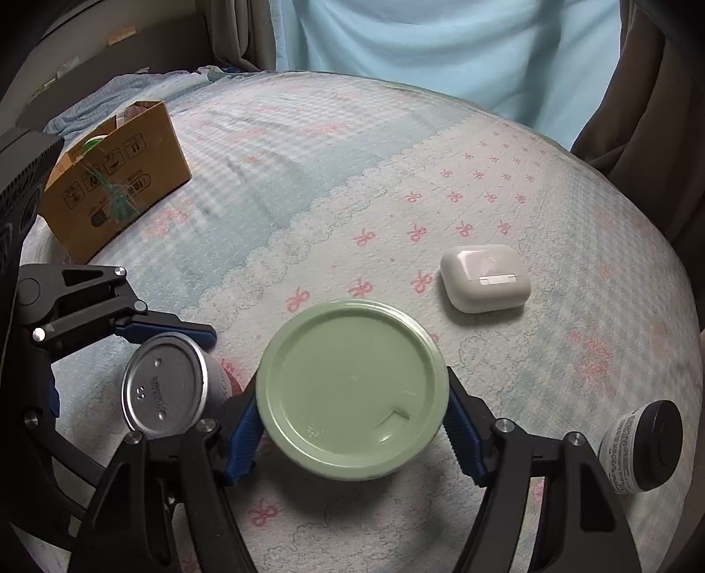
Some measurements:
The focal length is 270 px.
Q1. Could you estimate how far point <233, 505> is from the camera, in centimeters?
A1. Close to 8.6 cm.

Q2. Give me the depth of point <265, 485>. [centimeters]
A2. 9.2 cm from the camera.

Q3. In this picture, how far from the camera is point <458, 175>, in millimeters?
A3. Roughly 210 mm from the viewpoint.

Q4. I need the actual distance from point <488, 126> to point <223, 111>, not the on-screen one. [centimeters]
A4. About 45.7 cm, straight-line.

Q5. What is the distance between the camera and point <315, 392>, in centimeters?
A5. It's about 8.3 cm away.

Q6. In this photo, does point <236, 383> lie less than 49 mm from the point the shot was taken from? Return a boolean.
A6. false

